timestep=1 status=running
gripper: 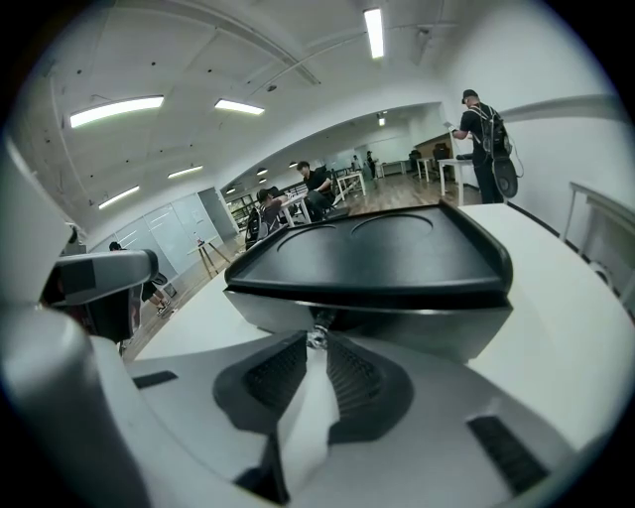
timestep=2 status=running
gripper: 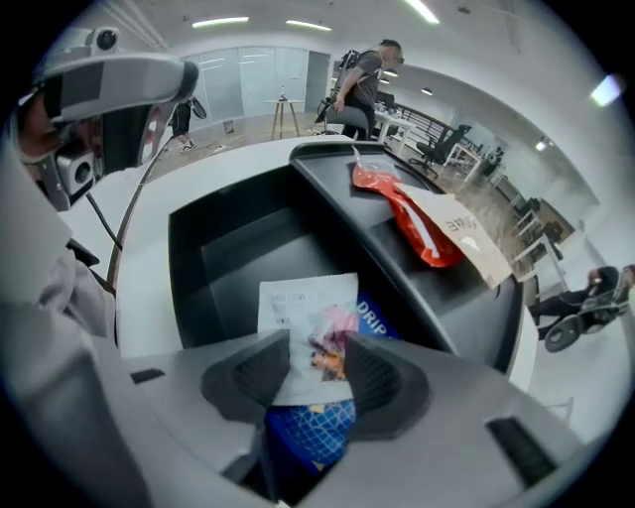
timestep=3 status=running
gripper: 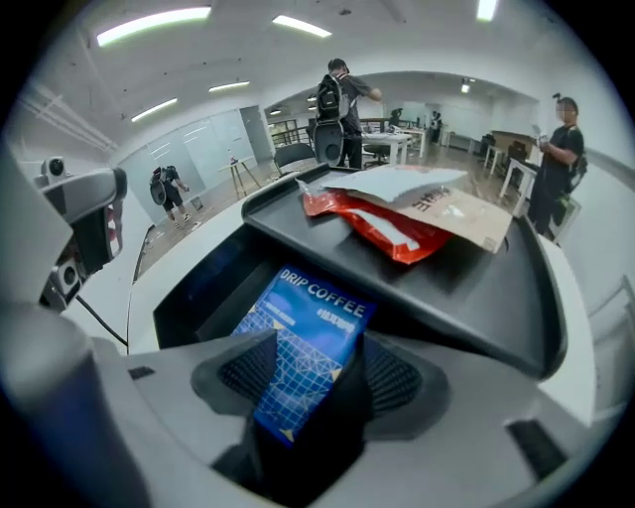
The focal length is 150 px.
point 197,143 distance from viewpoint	11 ft
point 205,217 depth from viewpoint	8 ft
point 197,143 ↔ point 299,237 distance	20 ft
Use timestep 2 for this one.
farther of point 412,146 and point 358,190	point 412,146
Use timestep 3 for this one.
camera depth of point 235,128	12 ft
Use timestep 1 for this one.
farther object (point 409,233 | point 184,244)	point 184,244
